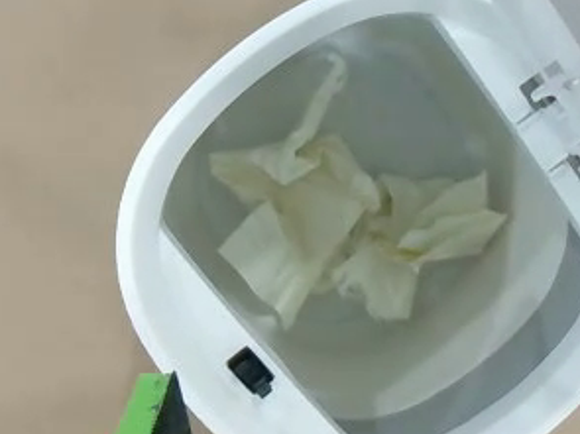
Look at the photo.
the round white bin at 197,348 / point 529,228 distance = 125 mm
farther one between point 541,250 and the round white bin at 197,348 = point 541,250
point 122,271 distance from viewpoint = 168 mm
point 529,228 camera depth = 237 mm
